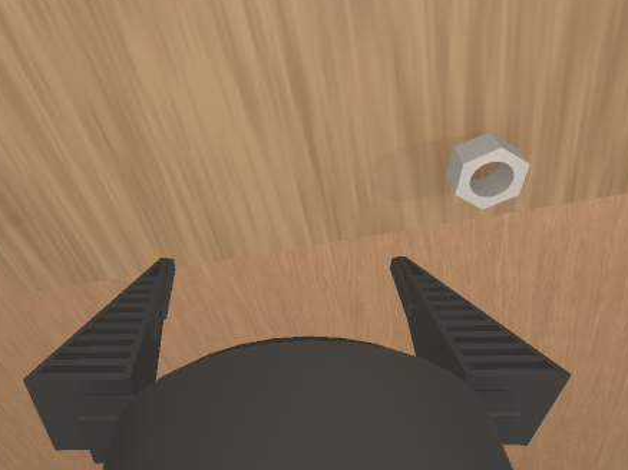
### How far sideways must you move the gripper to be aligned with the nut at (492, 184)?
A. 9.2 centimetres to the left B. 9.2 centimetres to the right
B.

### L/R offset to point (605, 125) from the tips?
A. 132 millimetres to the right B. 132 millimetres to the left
A.

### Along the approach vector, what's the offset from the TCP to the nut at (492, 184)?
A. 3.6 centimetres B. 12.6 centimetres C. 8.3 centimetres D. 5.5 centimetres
D.

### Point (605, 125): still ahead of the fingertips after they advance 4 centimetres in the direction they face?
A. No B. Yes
B.

